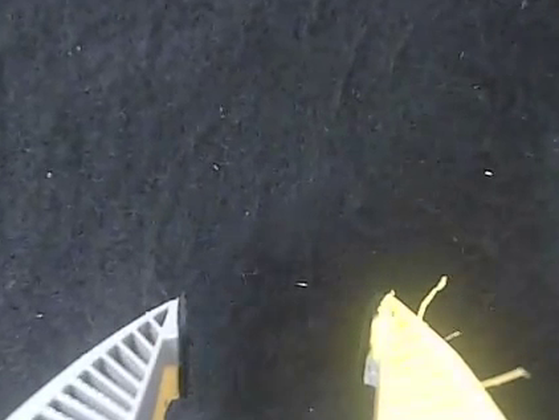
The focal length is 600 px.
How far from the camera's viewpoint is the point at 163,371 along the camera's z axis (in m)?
0.110

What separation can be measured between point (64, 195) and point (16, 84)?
0.099 feet

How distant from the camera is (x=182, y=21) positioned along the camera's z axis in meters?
0.150

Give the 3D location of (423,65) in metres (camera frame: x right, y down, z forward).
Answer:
(0.035, -0.035, 0.151)

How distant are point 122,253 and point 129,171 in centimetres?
2.0

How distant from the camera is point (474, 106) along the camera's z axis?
0.151 metres

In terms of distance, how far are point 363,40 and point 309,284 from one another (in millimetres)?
61

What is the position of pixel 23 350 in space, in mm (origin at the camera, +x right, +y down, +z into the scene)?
(-62, 34, 142)

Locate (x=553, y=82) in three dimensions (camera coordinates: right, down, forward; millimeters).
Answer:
(66, -31, 153)

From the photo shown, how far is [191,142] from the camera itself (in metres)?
0.148

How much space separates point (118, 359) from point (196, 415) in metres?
0.040

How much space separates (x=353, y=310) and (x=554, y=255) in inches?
1.98

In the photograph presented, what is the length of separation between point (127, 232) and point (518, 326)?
0.318 ft

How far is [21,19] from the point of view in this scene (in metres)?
0.149

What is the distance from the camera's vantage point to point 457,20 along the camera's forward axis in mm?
153

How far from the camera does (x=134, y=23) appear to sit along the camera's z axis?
0.492 ft

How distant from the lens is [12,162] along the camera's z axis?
0.479ft

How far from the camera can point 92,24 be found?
0.149 metres
